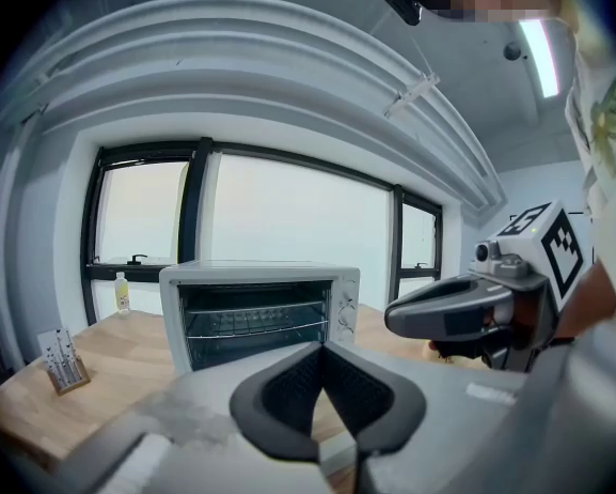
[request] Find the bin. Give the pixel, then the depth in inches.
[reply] I can't tell, because I don't see any bin.
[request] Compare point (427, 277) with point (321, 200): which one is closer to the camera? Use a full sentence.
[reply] When point (427, 277) and point (321, 200) are compared by distance to the camera, the closer is point (321, 200).
